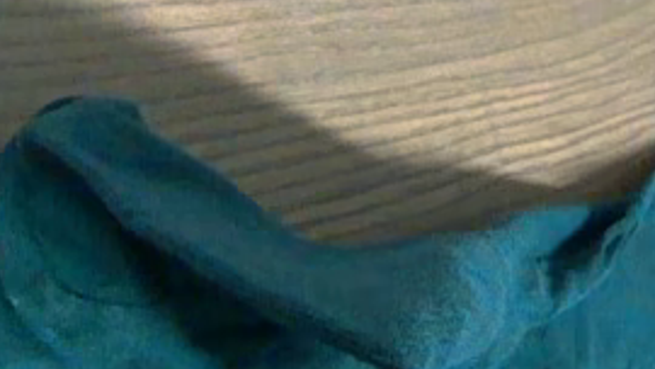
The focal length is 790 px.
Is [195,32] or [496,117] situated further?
[496,117]

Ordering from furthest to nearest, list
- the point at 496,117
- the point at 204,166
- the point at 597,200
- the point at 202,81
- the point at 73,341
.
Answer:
the point at 597,200 > the point at 496,117 > the point at 202,81 > the point at 204,166 > the point at 73,341

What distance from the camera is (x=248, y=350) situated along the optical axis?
8.78 inches

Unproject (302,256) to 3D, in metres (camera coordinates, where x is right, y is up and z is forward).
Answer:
(-0.007, -0.021, 0.232)

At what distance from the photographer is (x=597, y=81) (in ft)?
1.204

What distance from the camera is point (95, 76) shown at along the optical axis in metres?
0.221

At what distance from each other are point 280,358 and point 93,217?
0.215ft

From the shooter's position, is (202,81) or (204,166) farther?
(202,81)

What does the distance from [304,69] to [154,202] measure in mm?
82

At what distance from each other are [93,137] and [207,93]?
0.046 meters

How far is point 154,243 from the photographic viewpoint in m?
0.211

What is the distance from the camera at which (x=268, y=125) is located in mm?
251

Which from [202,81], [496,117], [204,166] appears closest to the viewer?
[204,166]

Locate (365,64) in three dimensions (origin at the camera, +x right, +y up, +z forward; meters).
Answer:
(0.014, 0.043, 0.280)

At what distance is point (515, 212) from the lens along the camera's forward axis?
1.023 feet

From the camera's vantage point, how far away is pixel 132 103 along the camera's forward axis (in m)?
0.220

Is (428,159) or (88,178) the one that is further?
(428,159)

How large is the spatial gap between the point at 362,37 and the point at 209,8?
0.060 metres

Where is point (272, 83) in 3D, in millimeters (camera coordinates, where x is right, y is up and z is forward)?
(-17, 32, 255)

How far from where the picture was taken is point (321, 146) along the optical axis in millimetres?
262

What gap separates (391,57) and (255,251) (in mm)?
107

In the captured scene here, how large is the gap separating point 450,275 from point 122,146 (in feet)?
0.392

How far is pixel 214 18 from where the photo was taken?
247 millimetres
